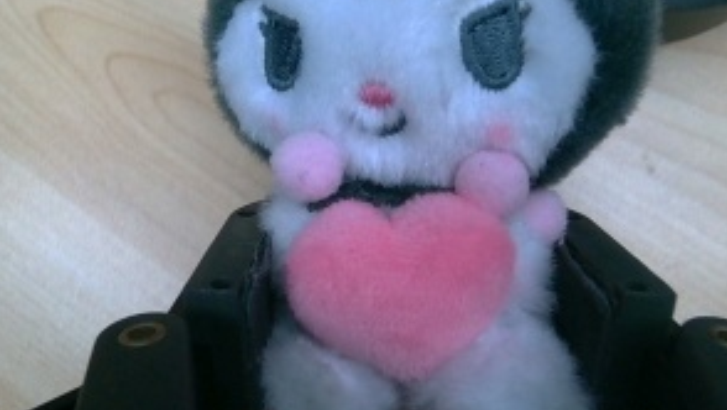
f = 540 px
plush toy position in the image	<406, 223>
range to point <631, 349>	7.1 cm
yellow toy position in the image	Not in this picture
